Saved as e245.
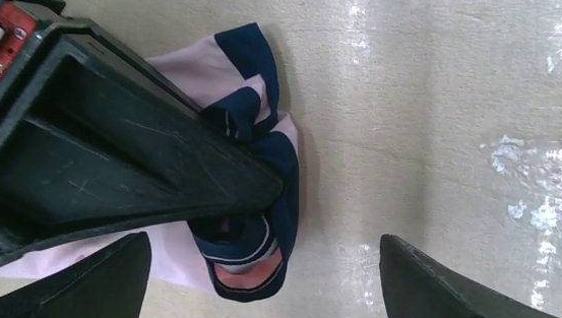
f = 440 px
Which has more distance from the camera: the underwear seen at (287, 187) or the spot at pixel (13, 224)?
underwear seen at (287, 187)
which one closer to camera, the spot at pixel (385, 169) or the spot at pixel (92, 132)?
spot at pixel (92, 132)
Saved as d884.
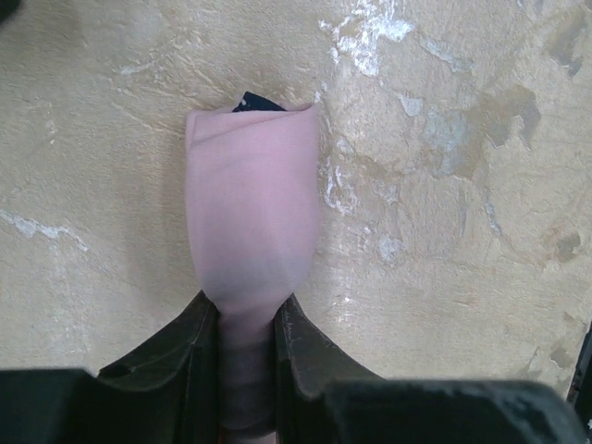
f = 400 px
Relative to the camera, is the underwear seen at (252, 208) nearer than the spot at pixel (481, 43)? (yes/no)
yes
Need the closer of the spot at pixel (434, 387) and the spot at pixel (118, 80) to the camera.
spot at pixel (434, 387)
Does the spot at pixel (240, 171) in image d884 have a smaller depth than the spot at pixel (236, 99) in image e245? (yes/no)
yes
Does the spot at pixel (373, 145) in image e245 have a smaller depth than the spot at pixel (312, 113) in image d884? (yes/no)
no
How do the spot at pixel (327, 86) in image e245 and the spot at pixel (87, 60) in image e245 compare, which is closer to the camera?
spot at pixel (87, 60) in image e245
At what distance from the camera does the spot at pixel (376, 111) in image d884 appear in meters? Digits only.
0.143
